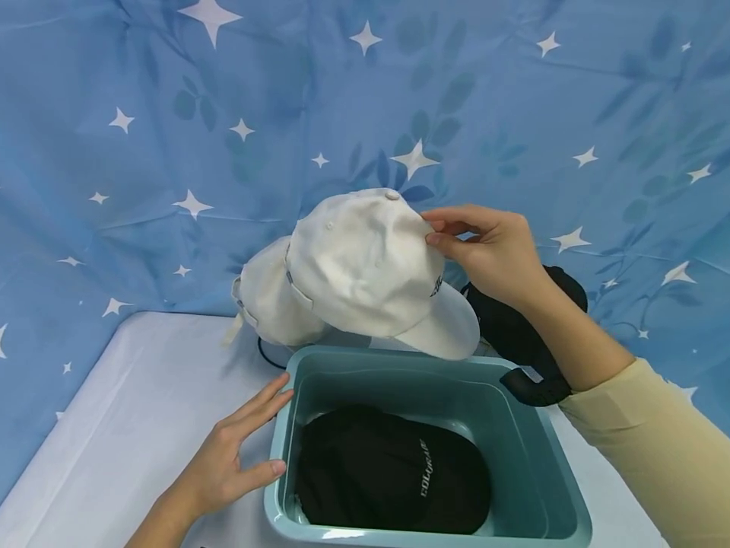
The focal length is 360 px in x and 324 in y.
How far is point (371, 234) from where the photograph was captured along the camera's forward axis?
0.352 meters

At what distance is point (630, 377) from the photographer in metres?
0.298

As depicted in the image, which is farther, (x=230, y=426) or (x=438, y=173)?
(x=438, y=173)

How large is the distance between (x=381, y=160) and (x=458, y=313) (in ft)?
0.804

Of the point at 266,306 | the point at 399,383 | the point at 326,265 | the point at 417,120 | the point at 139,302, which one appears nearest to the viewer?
the point at 326,265

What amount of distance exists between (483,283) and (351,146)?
268 millimetres

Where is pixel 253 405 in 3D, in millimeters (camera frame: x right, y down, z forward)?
(-129, 169, 403)

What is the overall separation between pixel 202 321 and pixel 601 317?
80.0 centimetres

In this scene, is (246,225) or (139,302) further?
(139,302)

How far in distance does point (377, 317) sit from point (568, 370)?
0.172 meters

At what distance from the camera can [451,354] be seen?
39.8 centimetres

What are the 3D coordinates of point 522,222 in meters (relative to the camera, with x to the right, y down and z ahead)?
(0.138, -0.050, 0.328)

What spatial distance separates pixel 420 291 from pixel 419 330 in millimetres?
48

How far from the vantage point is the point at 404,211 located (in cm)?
35.1

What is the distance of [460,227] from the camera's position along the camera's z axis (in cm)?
38.3

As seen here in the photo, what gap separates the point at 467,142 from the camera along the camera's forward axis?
18.26 inches

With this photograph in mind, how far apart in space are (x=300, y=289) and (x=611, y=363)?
28.2 centimetres

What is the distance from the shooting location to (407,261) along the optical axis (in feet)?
1.124

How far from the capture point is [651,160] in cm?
48.3

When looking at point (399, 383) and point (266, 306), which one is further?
point (399, 383)

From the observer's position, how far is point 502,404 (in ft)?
1.692

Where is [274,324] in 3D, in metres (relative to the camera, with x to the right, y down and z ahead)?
(-0.125, 0.077, 0.487)

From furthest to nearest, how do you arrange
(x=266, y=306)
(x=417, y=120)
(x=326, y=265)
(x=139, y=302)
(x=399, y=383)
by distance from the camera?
1. (x=139, y=302)
2. (x=399, y=383)
3. (x=266, y=306)
4. (x=417, y=120)
5. (x=326, y=265)
